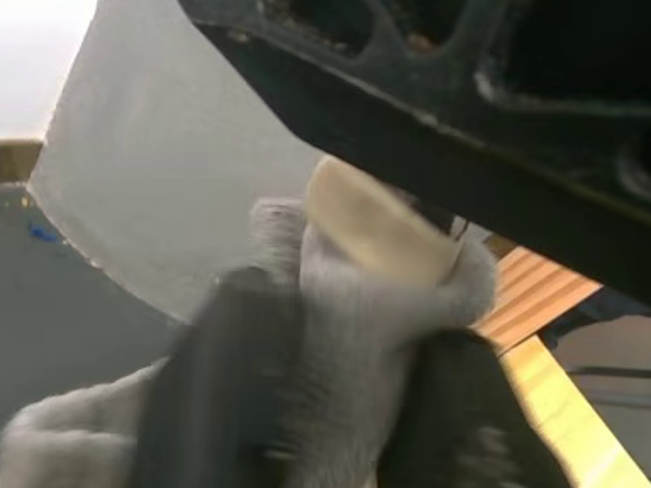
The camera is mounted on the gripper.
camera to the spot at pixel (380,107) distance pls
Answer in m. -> Maybe 0.058m.
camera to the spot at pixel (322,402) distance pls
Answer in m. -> Maybe 0.075m.
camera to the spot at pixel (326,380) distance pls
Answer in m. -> Maybe 0.076m.
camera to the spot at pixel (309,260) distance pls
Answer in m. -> Maybe 0.083m.
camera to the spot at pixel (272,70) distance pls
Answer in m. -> Maybe 0.063m.
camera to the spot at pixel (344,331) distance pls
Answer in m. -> Maybe 0.078m.
